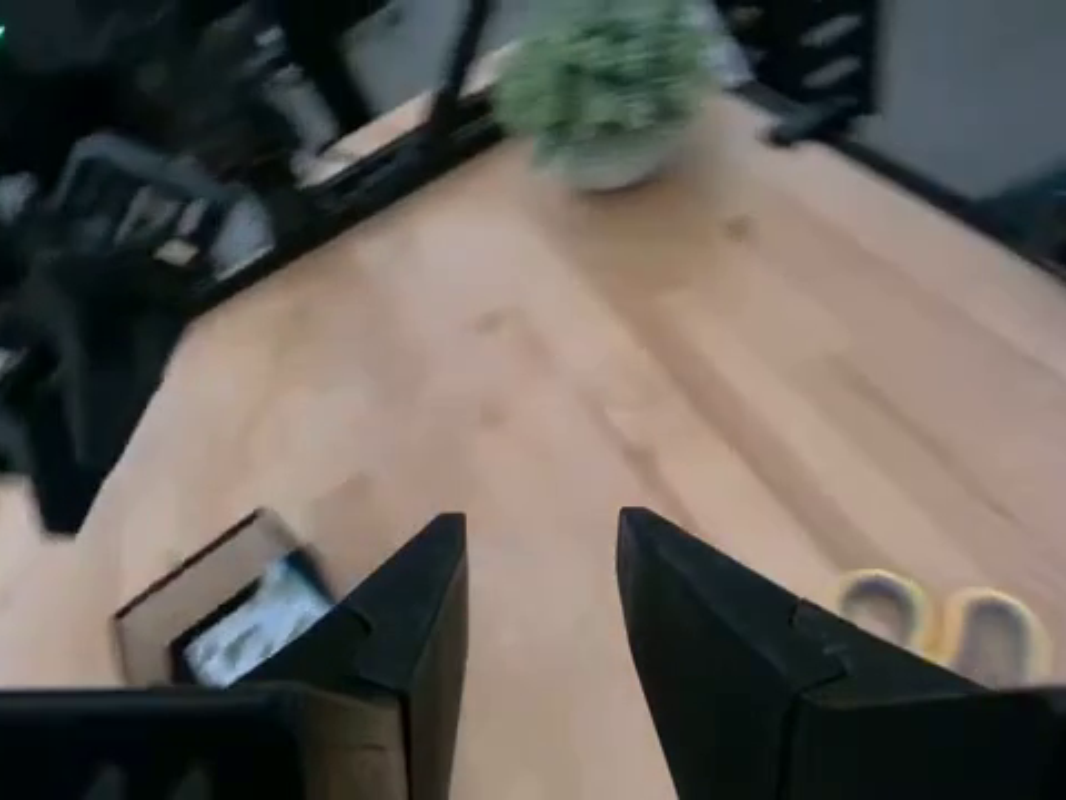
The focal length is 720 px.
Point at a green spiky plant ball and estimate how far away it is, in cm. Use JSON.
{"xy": [607, 74], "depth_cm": 44.8}
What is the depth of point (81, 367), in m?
0.258
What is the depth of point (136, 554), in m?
0.494
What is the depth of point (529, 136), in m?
0.497
